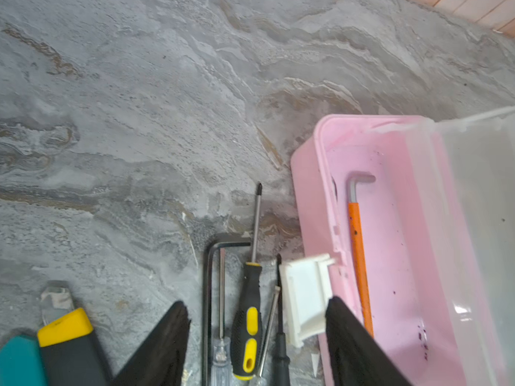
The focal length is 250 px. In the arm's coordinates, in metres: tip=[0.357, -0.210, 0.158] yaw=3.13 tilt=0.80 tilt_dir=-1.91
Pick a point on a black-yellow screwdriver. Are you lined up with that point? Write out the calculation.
Black-yellow screwdriver: at (247, 317)
Going straight down, the gripper lands at: (203, 276)
Error right in the image ~ 0.037 m
Error up in the image ~ -0.031 m
Image right, in the arm's axes = (cos(yaw), sin(yaw)) = (cos(3.13), sin(3.13)) = (-1.000, 0.012)
Image up, in the arm's axes = (-sin(yaw), cos(yaw)) = (-0.012, -1.000)
Move = error right * image right + error up * image up = 0.037 * (-1.000, 0.012) + (-0.031) * (-0.012, -1.000) = (-0.037, 0.031) m
New position = tip + move = (0.357, -0.210) + (-0.037, 0.031) = (0.320, -0.179) m
Length of the move = sqrt((-0.037)**2 + 0.031**2) = 0.048 m
Lined up (within 0.02 m)? 0.048 >= 0.02, so no
